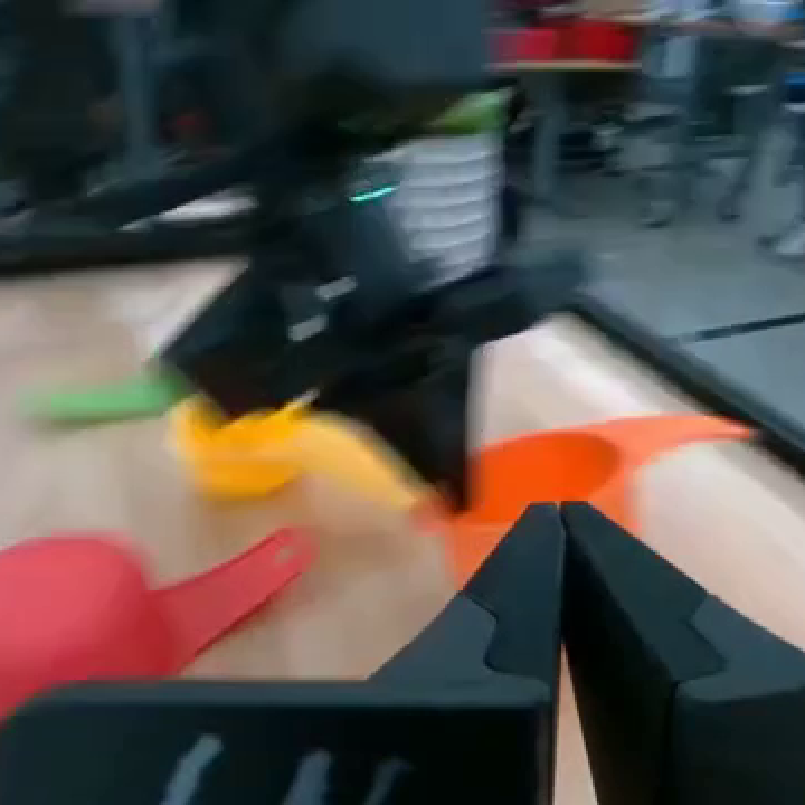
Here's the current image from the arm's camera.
To line the gripper up with the red cup near (57, 618), it should move sixteen centimetres to the left and ten centimetres down.
Along where the gripper points, the separation between its tips and the red cup near (57, 618) is eleven centimetres.
